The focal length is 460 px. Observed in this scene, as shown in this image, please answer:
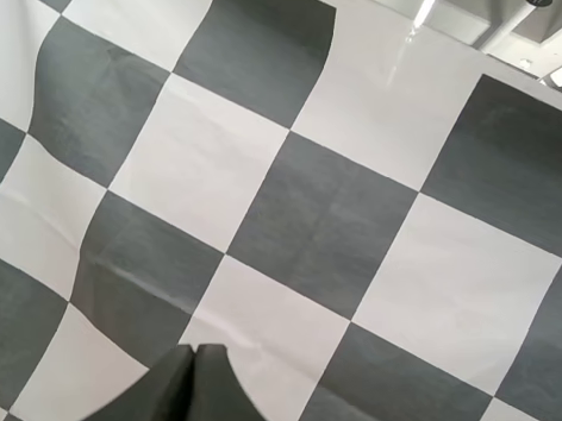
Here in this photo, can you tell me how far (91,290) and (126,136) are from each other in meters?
0.190

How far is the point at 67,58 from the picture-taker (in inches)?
21.81

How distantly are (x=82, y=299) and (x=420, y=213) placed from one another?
1.326ft

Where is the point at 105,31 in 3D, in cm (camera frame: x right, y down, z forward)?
(-21.0, -21.4, 54.9)

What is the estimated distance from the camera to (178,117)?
536 mm

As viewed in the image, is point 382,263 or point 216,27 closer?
point 382,263

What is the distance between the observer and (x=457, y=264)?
0.493 meters

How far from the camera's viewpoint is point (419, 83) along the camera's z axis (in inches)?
20.17

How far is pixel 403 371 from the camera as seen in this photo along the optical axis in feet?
1.587

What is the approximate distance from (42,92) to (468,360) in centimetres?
57.9

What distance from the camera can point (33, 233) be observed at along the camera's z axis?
0.553 metres

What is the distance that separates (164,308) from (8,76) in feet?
1.166

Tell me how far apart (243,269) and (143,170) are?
165 mm

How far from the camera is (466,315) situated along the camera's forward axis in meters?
0.484

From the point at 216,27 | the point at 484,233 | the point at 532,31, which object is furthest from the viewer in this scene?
the point at 532,31

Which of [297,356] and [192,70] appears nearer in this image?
[297,356]

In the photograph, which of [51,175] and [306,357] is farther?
[51,175]

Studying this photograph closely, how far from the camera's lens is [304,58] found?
52.5cm

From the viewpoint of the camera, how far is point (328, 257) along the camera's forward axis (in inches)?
20.00

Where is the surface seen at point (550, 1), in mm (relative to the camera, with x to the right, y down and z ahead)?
(1894, -1469, 3456)

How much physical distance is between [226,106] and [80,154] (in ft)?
0.611

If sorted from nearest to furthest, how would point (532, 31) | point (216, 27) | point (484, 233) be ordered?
1. point (484, 233)
2. point (216, 27)
3. point (532, 31)

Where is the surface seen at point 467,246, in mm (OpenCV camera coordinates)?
(195, 39, 495)
